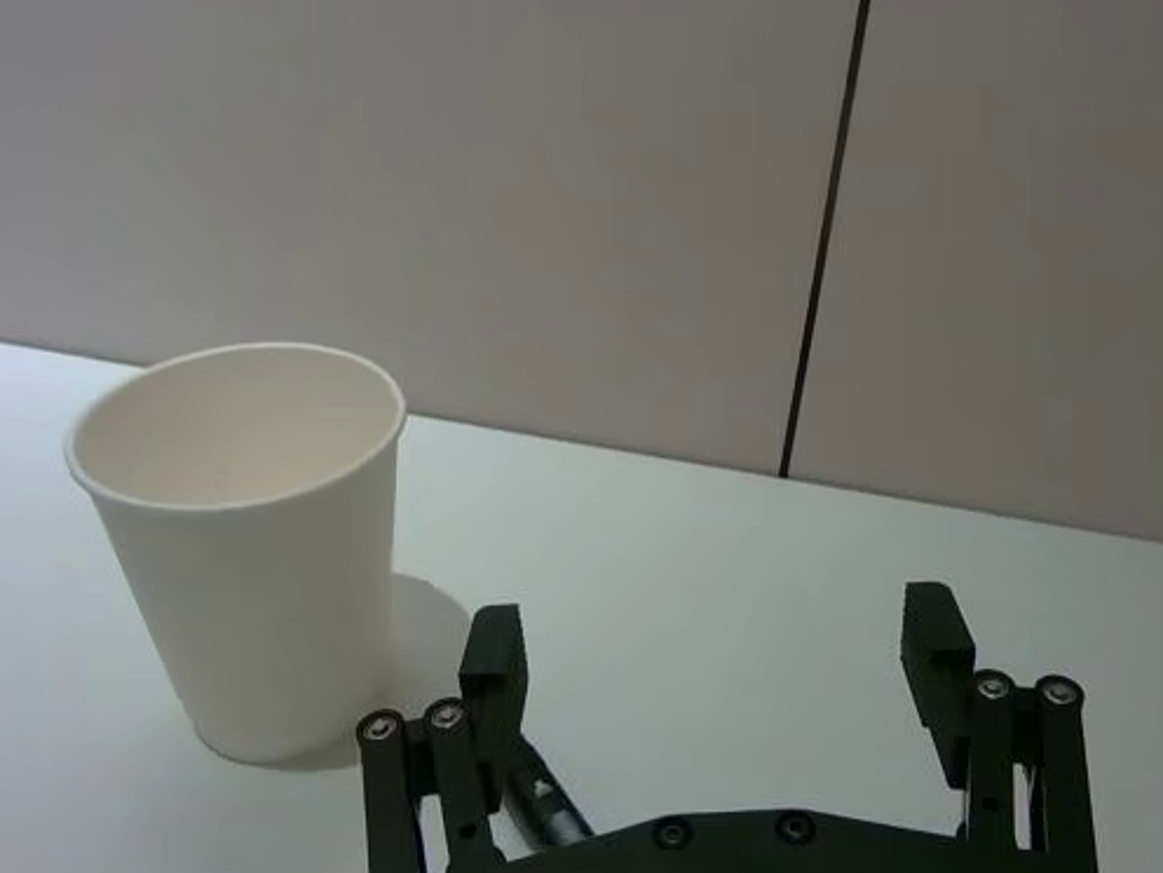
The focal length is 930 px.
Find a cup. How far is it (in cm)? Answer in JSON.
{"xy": [235, 468], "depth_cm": 30.4}
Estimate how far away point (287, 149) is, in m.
0.42
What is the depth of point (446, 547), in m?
0.40
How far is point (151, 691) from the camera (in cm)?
32.2
